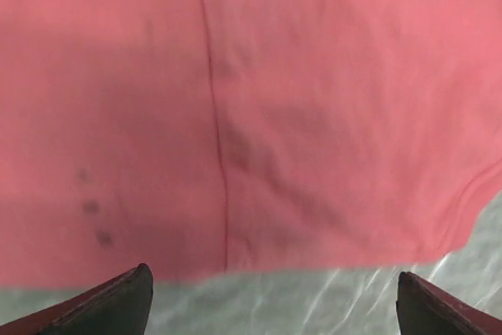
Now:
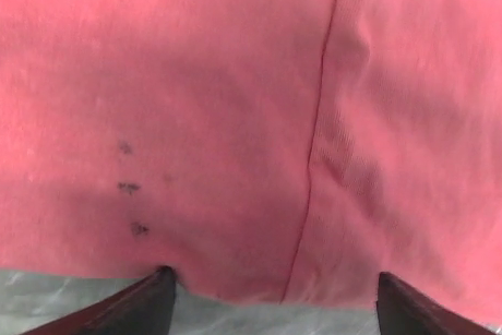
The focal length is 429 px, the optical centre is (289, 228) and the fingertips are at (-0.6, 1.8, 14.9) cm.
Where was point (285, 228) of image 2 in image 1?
[215, 214]
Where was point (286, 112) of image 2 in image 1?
[194, 129]
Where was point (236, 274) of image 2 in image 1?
[186, 259]
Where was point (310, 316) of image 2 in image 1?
[255, 283]
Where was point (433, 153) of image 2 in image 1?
[312, 139]
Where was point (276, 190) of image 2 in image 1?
[201, 187]
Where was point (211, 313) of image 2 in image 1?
[175, 296]
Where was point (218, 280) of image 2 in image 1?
[173, 267]
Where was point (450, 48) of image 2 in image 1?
[301, 63]
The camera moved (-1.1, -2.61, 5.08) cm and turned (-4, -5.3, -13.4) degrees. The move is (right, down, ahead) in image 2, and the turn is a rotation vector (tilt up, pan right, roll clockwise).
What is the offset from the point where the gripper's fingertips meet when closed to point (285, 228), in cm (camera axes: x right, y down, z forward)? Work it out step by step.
In image 1: (215, 214)
Lens distortion: small
Corrected for the turn = (215, 214) rotated by (4, 5.3, 13.4) degrees = (263, 172)
Disparity in y = 172 − 228 = -56 px
Pixels from centre = 172 − 228 = -56 px
Depth = (focal length × move down − pixels from centre × move ahead) ÷ disparity = (429 × (-2.61) − (-56) × 5.08) ÷ (-56) = (-1119.69 − (-284.48)) ÷ (-56) = -835.21 ÷ (-56) = 14.9 cm
Right of the camera = (x − centre x) × depth ÷ focal length = (285 − 289) × 14.9 ÷ 429 = -0.1 cm
Down from the camera = (y − centre y) × depth ÷ focal length = (228 − 228) × 14.9 ÷ 429 = 0.0 cm
From the fingertips = (right, down, depth) − fingertips = (-0.1, 0.0, 14.9) − (-0.6, 1.8, 14.9) = (0.5, -1.8, 0.0) cm
Would closing now pinch that exact spot? maybe
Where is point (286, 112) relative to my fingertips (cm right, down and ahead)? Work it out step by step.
In image 1: (194, 129)
Lens distortion: small
Corrected for the turn = (194, 129) rotated by (4, 5.3, 13.4) degrees = (262, 84)
Disparity in y = 84 − 112 = -28 px
Pixels from centre = 84 − 228 = -144 px
Depth = (focal length × move down − pixels from centre × move ahead) ÷ disparity = (429 × (-2.61) − (-144) × 5.08) ÷ (-28) = (-1119.69 − (-731.52)) ÷ (-28) = -388.17 ÷ (-28) = 13.9 cm
Right of the camera = (x − centre x) × depth ÷ focal length = (286 − 289) × 13.9 ÷ 429 = -0.1 cm
Down from the camera = (y − centre y) × depth ÷ focal length = (112 − 228) × 13.9 ÷ 429 = -3.8 cm
From the fingertips = (right, down, depth) − fingertips = (-0.1, -3.8, 13.9) − (-0.6, 1.8, 14.9) = (0.5, -5.6, -1.0) cm
Would closing now pinch that exact spot? no
